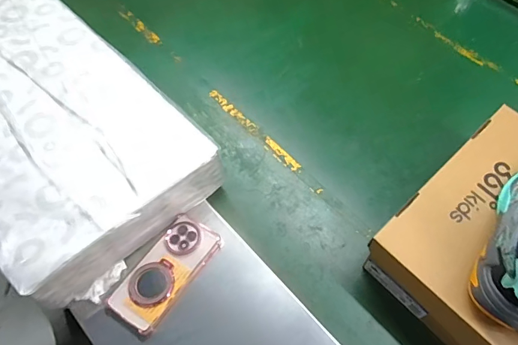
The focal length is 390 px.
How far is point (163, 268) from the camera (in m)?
0.543
